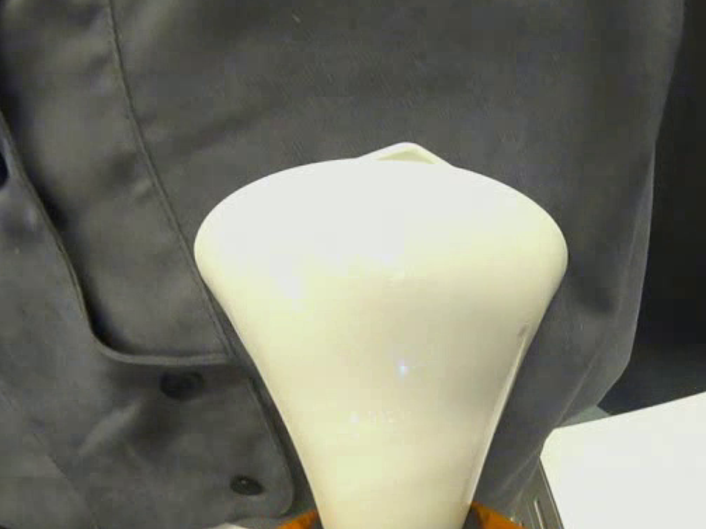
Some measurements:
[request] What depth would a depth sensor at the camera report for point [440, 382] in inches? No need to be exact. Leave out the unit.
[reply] 5
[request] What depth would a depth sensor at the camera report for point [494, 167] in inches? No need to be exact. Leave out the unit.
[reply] 6
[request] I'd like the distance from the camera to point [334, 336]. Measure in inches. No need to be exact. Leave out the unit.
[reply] 5
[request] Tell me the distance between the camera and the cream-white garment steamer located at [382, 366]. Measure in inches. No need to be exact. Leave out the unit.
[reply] 5
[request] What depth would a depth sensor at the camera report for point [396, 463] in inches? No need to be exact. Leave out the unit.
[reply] 4
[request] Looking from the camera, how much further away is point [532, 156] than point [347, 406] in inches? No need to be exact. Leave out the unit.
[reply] 2
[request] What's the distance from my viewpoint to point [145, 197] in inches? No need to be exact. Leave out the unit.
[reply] 6
